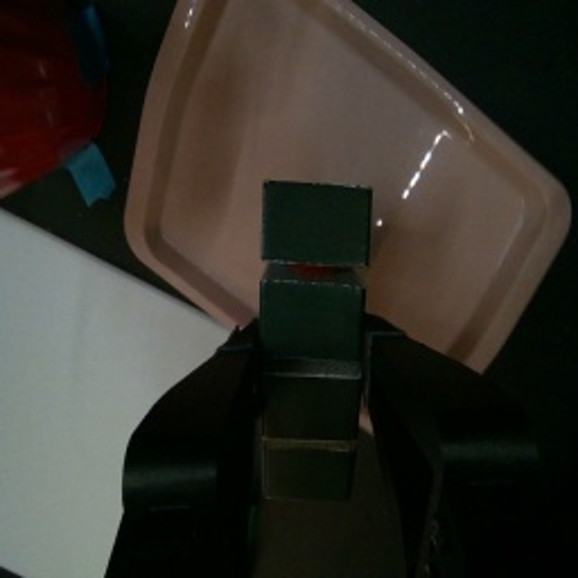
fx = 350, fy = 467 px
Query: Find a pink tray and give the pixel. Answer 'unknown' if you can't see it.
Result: (463, 181)
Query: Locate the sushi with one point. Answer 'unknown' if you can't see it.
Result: unknown
